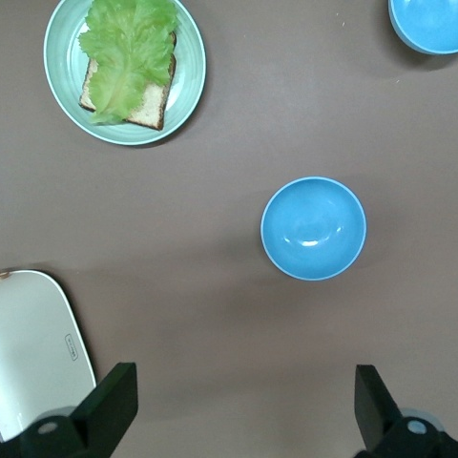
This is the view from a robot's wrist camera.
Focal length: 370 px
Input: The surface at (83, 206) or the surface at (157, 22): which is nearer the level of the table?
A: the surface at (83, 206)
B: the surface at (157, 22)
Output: A: the surface at (83, 206)
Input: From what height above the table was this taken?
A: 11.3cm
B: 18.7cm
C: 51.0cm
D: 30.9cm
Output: C: 51.0cm
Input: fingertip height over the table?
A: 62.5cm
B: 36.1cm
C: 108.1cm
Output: B: 36.1cm
